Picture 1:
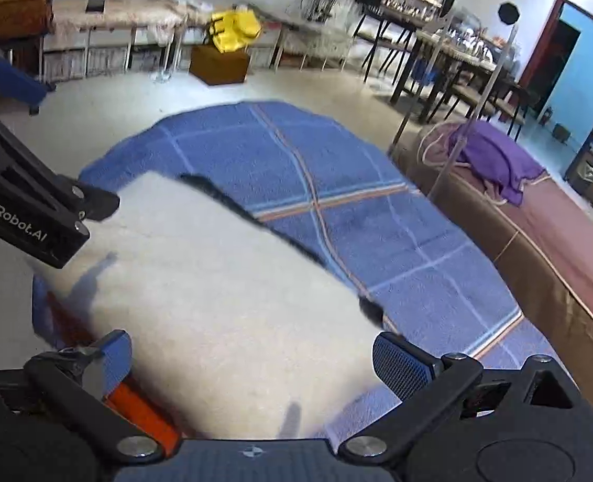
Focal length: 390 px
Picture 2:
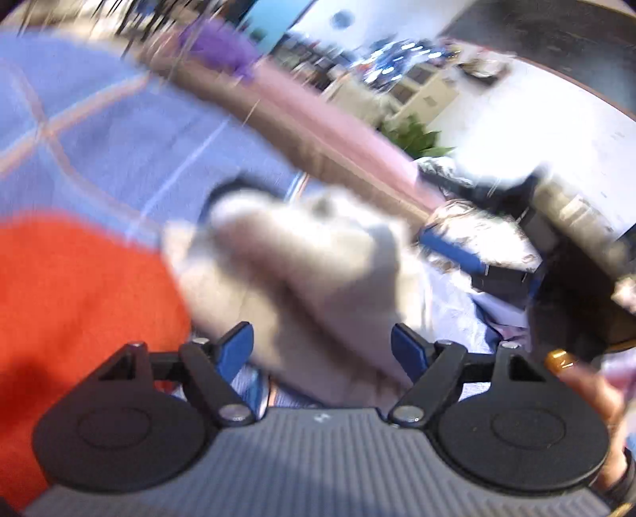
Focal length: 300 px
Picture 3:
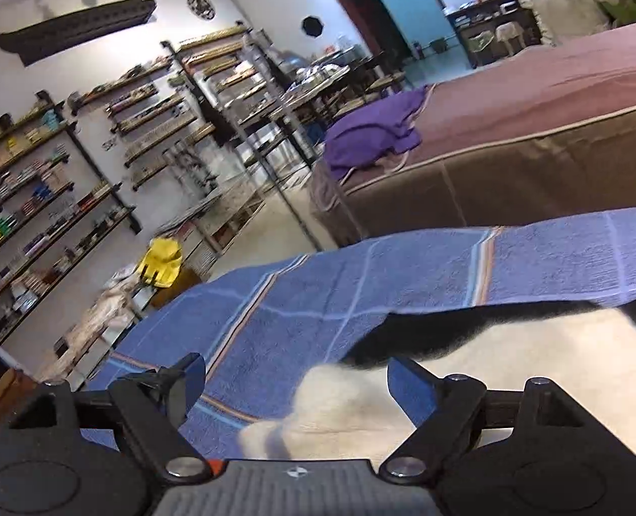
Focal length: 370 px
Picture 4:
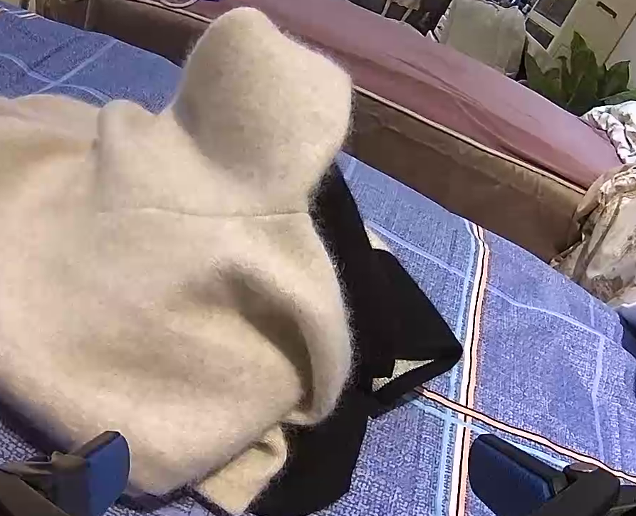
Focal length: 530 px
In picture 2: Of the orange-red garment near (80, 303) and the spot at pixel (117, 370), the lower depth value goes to the spot at pixel (117, 370).
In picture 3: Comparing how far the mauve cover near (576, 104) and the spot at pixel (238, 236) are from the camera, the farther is the spot at pixel (238, 236).
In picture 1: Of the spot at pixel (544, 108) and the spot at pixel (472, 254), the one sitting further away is the spot at pixel (544, 108).
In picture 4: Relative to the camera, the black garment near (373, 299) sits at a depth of 0.30 m.
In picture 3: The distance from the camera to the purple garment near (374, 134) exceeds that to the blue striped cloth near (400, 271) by 0.45 m.
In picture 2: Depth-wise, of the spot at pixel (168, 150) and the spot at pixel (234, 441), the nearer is the spot at pixel (234, 441).
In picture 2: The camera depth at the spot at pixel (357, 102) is 2.21 m.
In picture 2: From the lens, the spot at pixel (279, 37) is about 3.68 m away.
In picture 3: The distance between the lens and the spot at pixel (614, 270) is 0.29 m.
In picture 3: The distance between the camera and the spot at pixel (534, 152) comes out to 0.69 m.
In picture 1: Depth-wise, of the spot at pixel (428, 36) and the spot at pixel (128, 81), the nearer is the spot at pixel (128, 81).
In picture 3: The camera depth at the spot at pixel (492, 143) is 0.73 m.
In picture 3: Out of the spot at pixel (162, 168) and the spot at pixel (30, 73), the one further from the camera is the spot at pixel (162, 168).
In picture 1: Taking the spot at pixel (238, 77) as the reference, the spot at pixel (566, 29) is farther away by 0.84 m.
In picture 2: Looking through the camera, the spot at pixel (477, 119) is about 1.90 m away.
